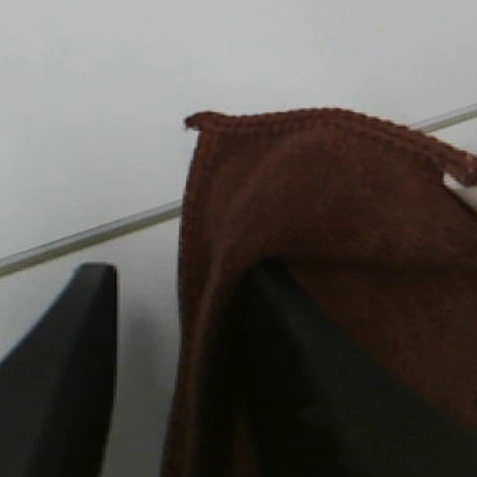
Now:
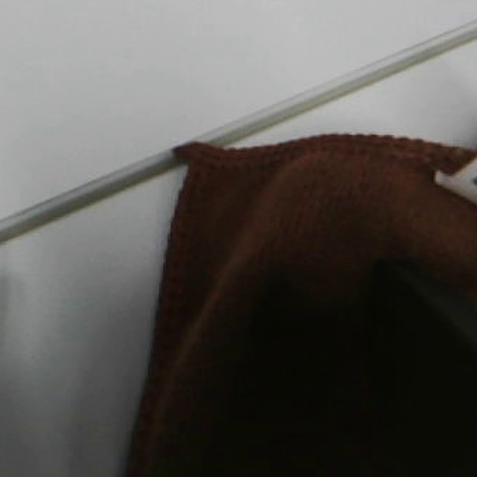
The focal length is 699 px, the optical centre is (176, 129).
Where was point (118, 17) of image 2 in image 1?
[123, 105]
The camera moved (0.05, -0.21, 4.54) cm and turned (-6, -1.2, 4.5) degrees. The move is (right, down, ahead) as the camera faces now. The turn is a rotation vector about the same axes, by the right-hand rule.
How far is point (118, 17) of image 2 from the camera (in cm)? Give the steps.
In image 1: (123, 105)
Lens distortion: small
With the camera's turn undone = (123, 105) rotated by (6, 1.2, -4.5) degrees = (133, 35)
Shift in y = 35 - 17 = 18 px
Pixels from centre = 35 - 129 = -94 px
Depth = (focal length * move down - pixels from centre * move ahead) / shift = (699 * (-0.21) - (-94) * 4.54) / 18 = (-146.79 - (-426.76)) / 18 = 279.97 / 18 = 15.6 cm
